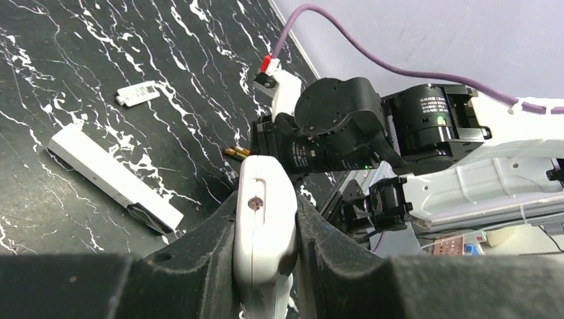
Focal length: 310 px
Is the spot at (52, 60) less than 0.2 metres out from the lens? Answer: No
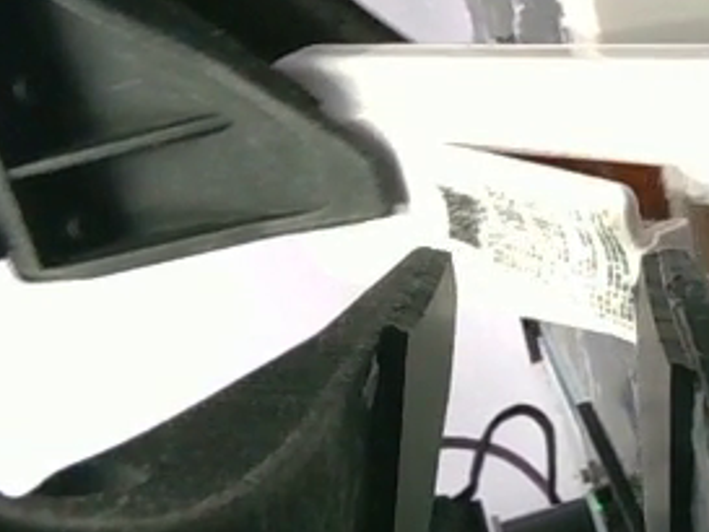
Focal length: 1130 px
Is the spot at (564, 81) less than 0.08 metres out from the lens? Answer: No
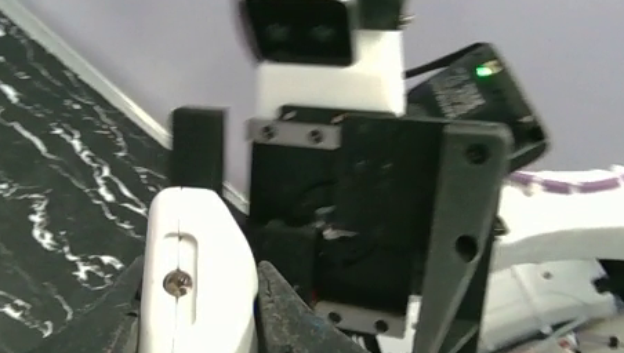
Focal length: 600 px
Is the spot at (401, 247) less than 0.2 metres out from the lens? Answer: No
